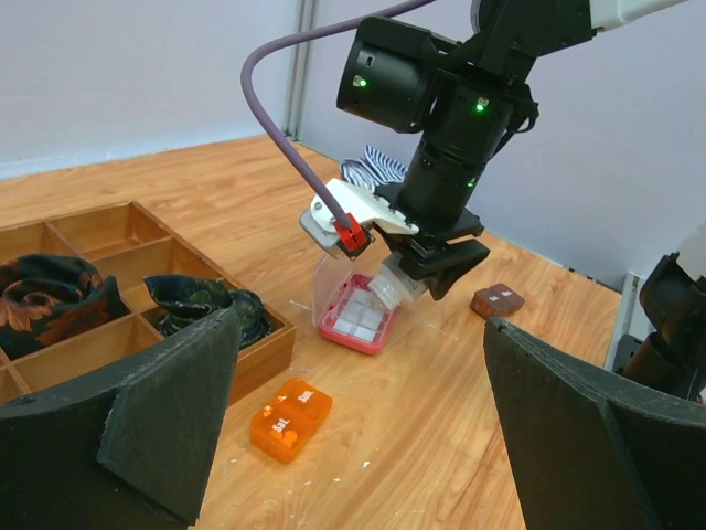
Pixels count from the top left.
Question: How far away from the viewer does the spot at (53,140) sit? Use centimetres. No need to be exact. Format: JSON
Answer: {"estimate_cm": 59}

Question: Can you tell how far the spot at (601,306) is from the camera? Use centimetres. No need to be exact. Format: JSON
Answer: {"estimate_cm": 59}

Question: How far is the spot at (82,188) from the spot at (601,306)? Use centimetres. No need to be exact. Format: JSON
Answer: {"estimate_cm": 72}

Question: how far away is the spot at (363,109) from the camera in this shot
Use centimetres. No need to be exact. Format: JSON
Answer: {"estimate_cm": 31}

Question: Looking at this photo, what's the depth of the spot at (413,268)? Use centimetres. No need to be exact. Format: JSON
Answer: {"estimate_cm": 34}

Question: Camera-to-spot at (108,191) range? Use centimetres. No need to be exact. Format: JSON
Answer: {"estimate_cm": 57}

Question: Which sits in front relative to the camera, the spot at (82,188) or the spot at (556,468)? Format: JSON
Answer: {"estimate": "spot at (556,468)"}

